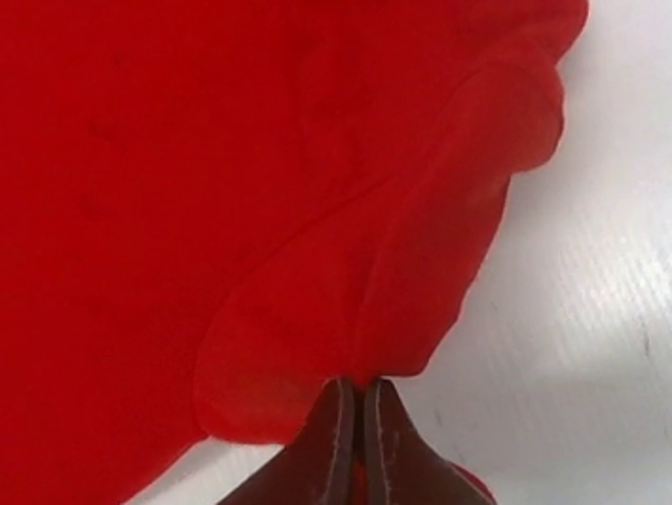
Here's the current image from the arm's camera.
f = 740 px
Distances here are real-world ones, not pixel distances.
Euclidean distance the spot at [469, 65] to the spot at [253, 433] - 17 cm
lens-to-spot at [57, 407] distance - 35 cm
the spot at [37, 185] vs the spot at [219, 422] depth delta - 6 cm
the spot at [164, 354] depth from viewpoint - 33 cm
the spot at [392, 25] depth from viewpoint - 31 cm
